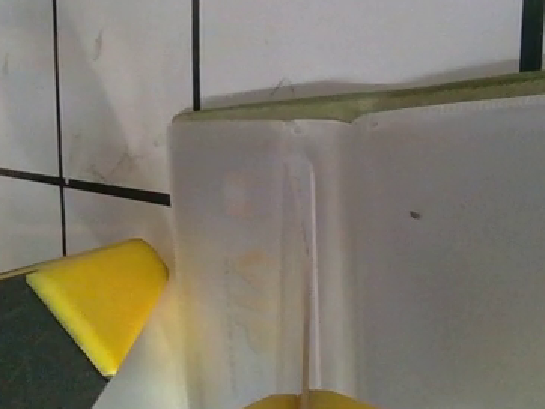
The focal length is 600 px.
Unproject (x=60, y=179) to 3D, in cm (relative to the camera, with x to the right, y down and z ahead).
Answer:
(-8.8, -1.0, 25.1)

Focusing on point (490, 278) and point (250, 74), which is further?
point (250, 74)

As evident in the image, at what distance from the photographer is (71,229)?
248 millimetres

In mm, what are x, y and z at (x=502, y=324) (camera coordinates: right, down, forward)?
(38, 20, 96)

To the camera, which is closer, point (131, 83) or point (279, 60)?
point (279, 60)

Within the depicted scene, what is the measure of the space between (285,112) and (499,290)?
63 millimetres

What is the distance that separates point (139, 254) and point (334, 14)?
0.091 m

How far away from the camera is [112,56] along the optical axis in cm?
20.9

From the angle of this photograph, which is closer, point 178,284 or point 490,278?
point 490,278

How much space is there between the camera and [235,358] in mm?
150

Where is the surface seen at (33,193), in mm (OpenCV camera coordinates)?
(-109, -5, 274)

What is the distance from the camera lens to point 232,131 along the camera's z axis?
14.5 centimetres

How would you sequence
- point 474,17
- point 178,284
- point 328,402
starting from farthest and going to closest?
point 178,284, point 474,17, point 328,402

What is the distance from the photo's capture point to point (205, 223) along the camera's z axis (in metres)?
0.156

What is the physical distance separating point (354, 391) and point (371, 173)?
0.146 feet

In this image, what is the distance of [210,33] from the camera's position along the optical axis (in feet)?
0.546

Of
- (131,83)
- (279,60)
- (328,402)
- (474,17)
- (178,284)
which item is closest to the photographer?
(328,402)

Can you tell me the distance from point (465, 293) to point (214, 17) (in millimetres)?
104

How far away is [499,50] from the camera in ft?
0.341

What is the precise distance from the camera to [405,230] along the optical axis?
10.9 cm

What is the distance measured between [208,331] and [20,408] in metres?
0.051

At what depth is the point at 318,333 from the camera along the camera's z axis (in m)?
0.122

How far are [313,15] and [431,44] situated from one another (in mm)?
33
